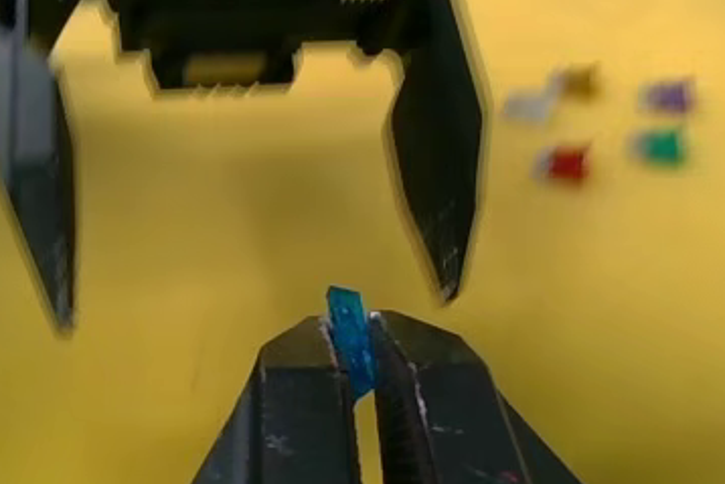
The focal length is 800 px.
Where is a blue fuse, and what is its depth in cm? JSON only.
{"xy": [347, 316], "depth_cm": 10.0}
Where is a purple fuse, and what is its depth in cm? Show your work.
Pixel: (667, 94)
Opposite edges: (642, 96), (693, 96)
Size in pixels = 693 - 642 = 51 px
Physical size: about 2.0 cm
Depth = focal length * physical size / size in pixels = 800 * 2.0 / 51 = 31.4 cm
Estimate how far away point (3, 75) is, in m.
0.15
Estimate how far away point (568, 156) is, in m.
0.29
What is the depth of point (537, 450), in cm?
7.2
